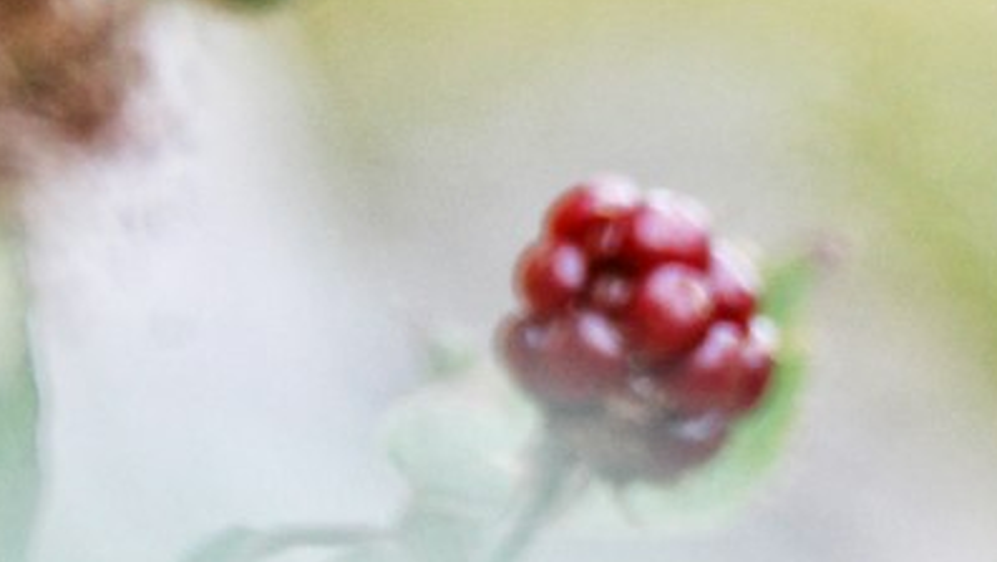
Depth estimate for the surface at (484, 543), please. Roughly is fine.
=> 0.24 m
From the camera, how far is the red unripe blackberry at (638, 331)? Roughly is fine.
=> 0.24 m
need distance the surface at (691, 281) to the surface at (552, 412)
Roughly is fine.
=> 0.01 m
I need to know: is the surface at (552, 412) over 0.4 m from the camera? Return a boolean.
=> false
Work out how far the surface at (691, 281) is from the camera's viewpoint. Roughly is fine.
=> 0.24 m
